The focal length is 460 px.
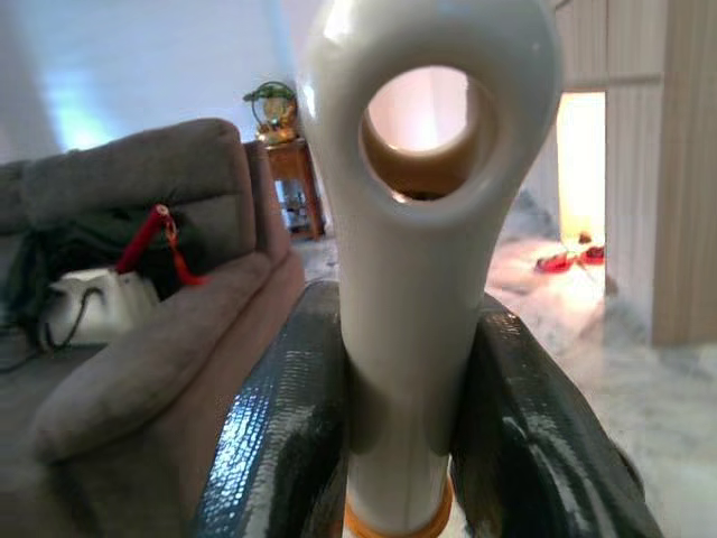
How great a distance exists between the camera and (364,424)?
0.240 feet

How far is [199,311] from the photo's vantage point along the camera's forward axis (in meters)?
0.92

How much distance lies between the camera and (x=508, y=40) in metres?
0.06

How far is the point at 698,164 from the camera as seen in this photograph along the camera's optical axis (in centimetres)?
115.7

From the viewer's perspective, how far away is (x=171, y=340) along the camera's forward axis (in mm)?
850

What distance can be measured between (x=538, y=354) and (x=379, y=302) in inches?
1.11

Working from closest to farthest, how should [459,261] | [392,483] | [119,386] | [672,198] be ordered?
1. [459,261]
2. [392,483]
3. [119,386]
4. [672,198]

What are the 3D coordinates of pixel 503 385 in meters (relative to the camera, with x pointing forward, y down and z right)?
(0.062, 0.016, 0.019)

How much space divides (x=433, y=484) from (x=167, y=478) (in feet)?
2.99

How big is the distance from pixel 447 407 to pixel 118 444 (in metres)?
0.92

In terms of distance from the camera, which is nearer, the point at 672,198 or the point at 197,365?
the point at 197,365

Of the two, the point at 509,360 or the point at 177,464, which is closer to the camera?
the point at 509,360

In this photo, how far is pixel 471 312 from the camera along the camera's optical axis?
0.209 feet

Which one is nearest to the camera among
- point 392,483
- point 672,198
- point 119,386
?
point 392,483

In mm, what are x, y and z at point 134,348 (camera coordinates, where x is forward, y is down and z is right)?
(839, 150, -419)

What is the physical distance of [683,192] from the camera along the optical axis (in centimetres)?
118.7

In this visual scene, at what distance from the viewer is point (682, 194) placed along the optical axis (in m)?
1.19

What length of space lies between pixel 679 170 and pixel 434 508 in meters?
1.37

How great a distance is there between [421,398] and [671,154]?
1.37 meters

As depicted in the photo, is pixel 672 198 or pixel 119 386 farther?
pixel 672 198

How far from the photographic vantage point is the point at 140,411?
80.3 centimetres

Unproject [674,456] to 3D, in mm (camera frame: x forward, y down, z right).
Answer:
(991, 415, 682)

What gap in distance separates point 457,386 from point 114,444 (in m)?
0.93
